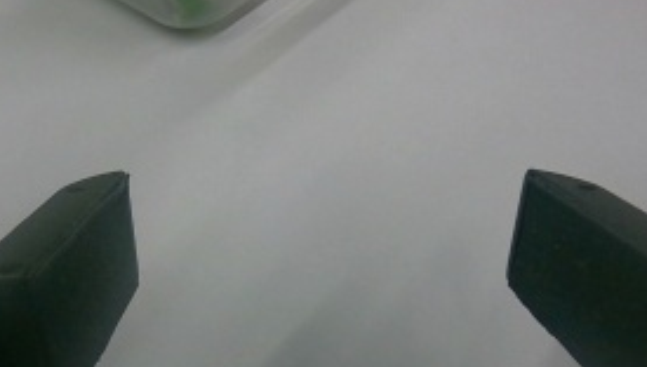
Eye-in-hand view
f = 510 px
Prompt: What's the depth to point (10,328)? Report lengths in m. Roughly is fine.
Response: 0.07 m

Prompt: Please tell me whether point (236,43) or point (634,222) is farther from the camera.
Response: Point (236,43)

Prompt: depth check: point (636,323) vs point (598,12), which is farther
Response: Point (598,12)

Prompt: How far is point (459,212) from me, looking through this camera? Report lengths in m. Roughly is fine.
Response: 0.15 m

